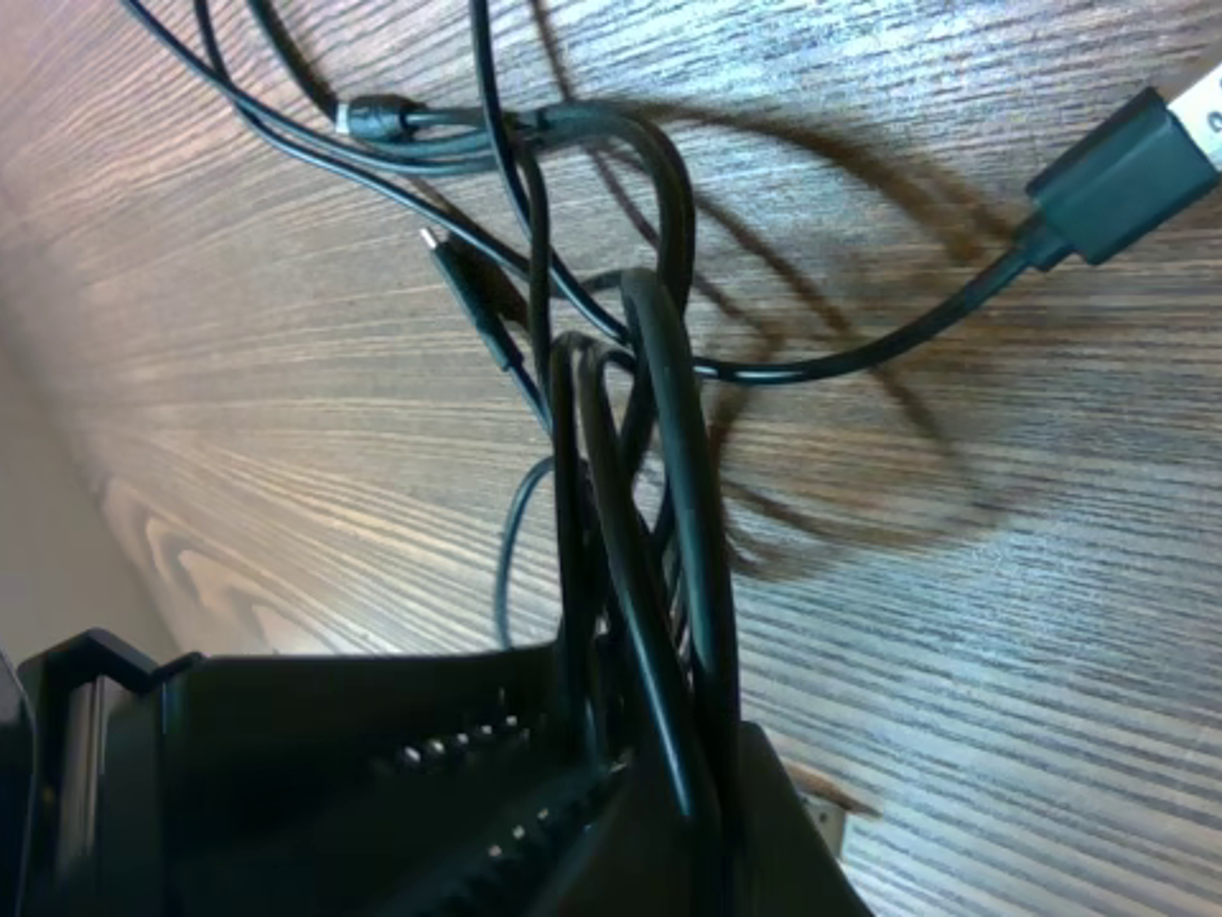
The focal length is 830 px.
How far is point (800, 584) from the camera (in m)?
0.182
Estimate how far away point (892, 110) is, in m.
0.123
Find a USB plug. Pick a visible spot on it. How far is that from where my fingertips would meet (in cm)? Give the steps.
Where the fingertips would meet: at (710, 759), depth ≈ 9.5 cm
USB plug: at (1141, 166), depth ≈ 9.8 cm
Forward = object depth - fingertip depth = 9.8 - 9.5 = 0.3 cm
Right of the fingertips ≈ 5.2 cm
Down from the fingertips ≈ -6.9 cm
Total distance = √(forward² + right² + down²) = √(0.3² + 5.2² + (-6.9)²) = 8.6 cm
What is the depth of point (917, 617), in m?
0.164
